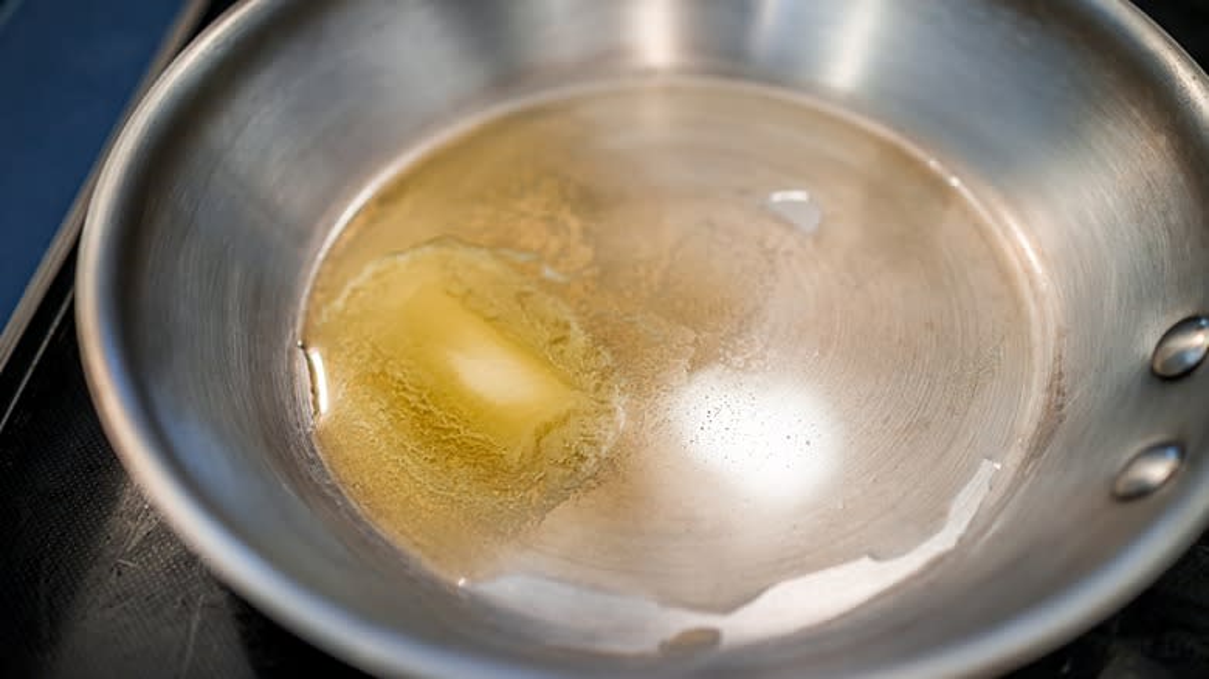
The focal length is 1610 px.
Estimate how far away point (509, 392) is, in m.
0.32
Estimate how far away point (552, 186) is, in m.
0.37
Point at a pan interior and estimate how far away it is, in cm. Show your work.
Pixel: (681, 369)
Endpoints: (309, 351), (1047, 369)
Apparent size = sqrt((1047 - 309)**2 + (369 - 351)**2) = 738 px
Actual size ~ 15.2 cm
Distance = focal length * actual size / apparent size = 1610 * 15.2 / 738 = 33.2 cm
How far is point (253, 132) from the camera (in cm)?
34.9
